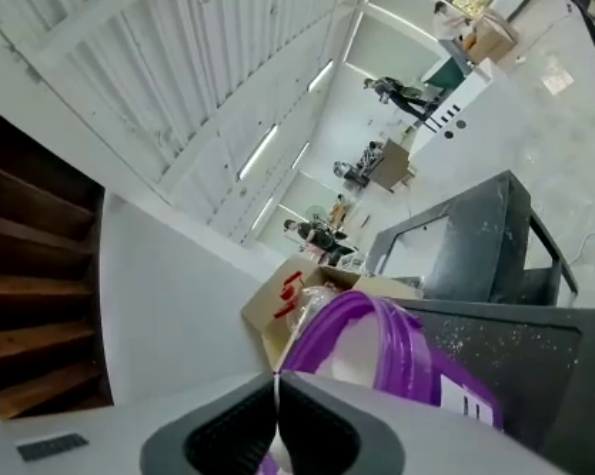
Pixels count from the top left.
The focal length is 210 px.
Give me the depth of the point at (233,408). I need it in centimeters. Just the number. 6
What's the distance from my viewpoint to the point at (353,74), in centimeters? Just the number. 416
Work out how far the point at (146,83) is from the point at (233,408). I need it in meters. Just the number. 2.07
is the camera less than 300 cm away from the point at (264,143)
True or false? False.
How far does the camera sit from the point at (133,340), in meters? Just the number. 1.12
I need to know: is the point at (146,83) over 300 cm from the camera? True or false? False.
